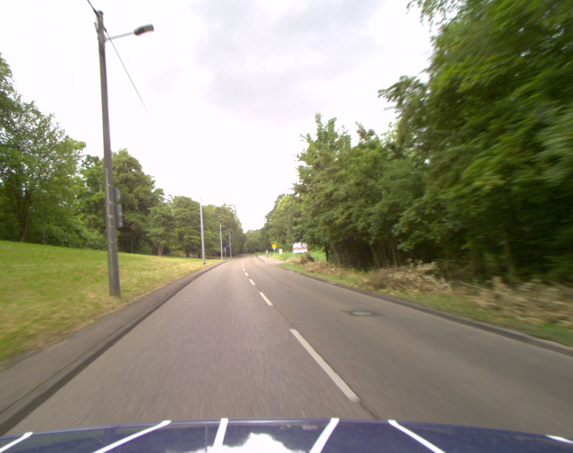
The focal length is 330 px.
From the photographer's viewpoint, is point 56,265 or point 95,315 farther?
point 56,265

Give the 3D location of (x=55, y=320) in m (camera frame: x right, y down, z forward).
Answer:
(-5.12, 2.05, 6.24)

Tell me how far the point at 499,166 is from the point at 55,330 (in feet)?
31.7

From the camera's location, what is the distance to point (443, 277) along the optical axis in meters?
13.4

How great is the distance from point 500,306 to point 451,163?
502 centimetres

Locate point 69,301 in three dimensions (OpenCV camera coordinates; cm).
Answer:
(-616, 208, 810)

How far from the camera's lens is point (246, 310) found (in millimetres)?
9034

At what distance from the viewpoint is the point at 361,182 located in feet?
51.2

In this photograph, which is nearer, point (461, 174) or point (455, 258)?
point (461, 174)

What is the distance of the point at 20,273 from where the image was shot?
9728 mm

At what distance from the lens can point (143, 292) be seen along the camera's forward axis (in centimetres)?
1222

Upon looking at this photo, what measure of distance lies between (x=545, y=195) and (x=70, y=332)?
1060 centimetres

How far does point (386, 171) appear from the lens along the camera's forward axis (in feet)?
52.4

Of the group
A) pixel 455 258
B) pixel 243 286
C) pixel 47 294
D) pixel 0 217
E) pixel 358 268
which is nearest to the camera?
pixel 47 294

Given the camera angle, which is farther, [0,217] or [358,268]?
[0,217]

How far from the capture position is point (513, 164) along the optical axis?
7.82 meters

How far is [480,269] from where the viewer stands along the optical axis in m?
11.3

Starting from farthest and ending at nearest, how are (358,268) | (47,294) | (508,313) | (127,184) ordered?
1. (127,184)
2. (358,268)
3. (47,294)
4. (508,313)

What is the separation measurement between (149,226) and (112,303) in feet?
151

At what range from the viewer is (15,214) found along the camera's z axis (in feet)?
88.2

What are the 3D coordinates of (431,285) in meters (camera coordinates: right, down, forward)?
(4.32, 1.90, 11.15)

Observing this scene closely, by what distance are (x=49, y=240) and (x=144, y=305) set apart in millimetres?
28270

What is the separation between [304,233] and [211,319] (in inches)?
959
